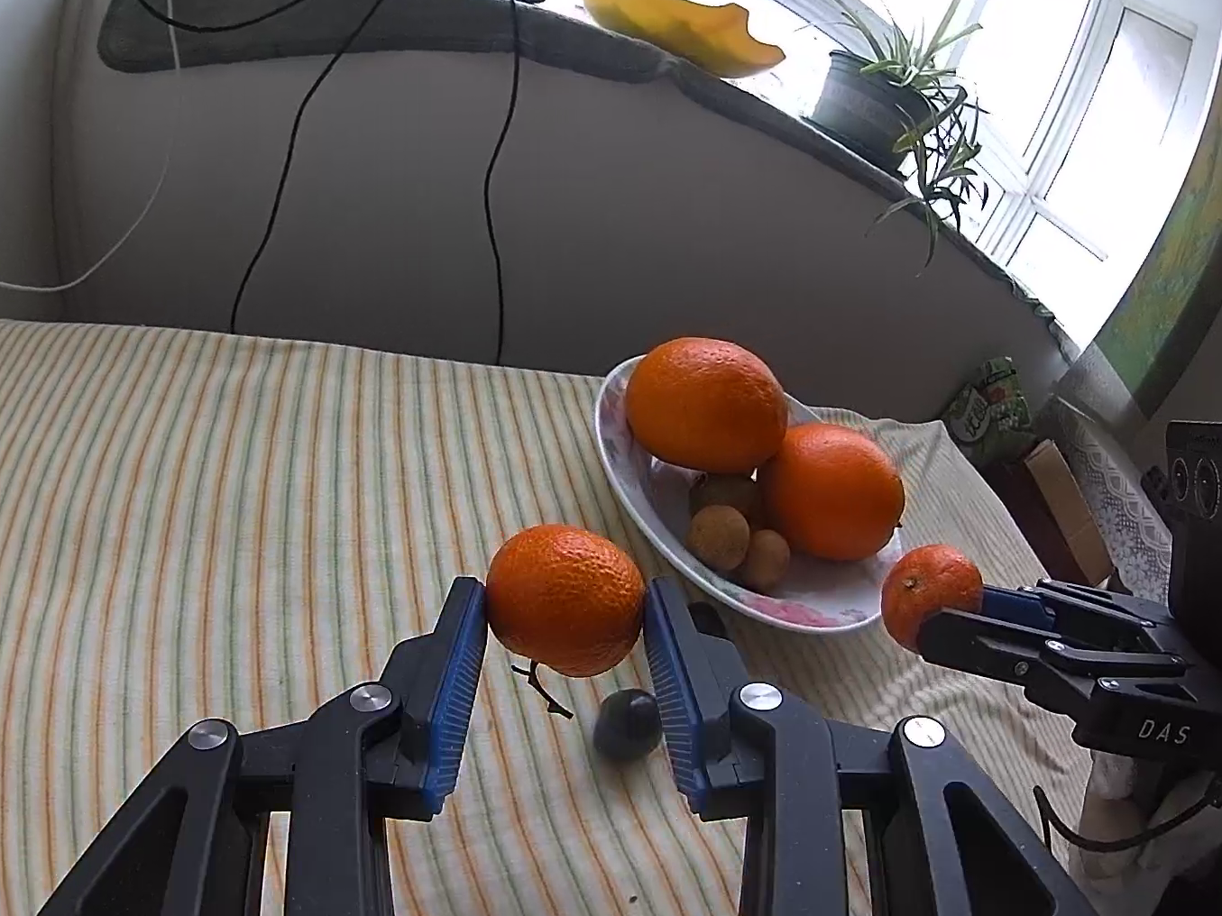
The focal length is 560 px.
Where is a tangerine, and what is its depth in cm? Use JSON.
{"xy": [565, 611], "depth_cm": 10.6}
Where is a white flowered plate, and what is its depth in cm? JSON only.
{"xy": [812, 609], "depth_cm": 20.6}
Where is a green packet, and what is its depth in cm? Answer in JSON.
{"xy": [992, 411], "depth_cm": 68.8}
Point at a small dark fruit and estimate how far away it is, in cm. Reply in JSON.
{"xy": [627, 724], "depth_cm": 15.4}
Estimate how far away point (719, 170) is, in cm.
41.5
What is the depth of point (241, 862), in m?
0.049
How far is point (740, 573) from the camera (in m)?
0.223
